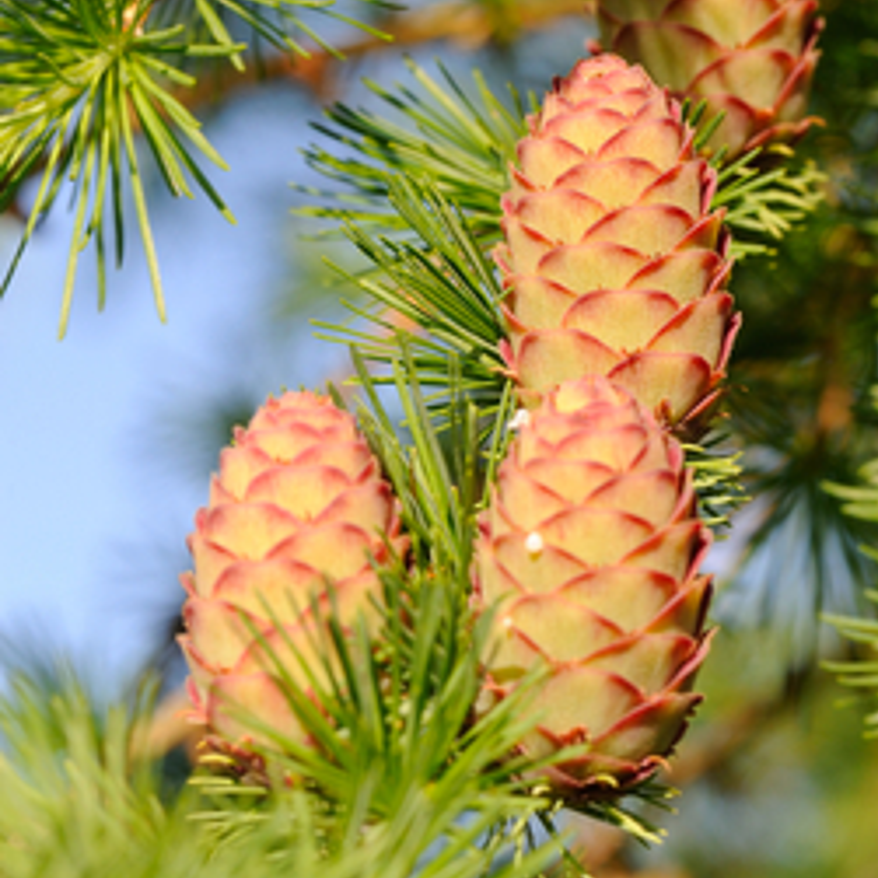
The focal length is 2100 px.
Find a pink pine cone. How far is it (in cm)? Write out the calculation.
Pixel: (596, 585)
Edge pixels: (582, 383), (610, 788)
Size in pixels = sqrt((610 - 582)^2 + (788 - 383)^2) = 406 px
Real size ≈ 3.1 cm
Depth = focal length * real size / size in pixels = 2100 * 3.1 / 406 = 16.0 cm
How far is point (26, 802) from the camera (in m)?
0.15
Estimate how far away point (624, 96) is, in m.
0.18
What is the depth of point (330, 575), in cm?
16.5
